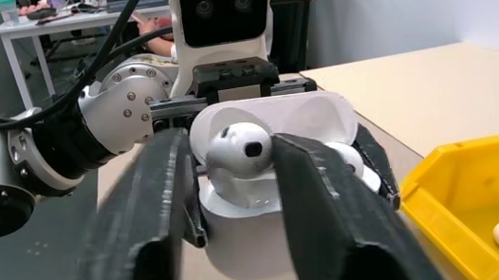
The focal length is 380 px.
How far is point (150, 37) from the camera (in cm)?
23.8
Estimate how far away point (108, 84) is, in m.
0.242
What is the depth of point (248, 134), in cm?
10.4
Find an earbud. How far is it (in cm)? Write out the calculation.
Pixel: (237, 150)
Opposite edges: (239, 122), (239, 177)
Apparent span = 177 - 122 = 55 px
Physical span ≈ 1.5 cm
Distance from the camera = focal length * physical span / apparent span = 380 * 1.5 / 55 = 10.4 cm
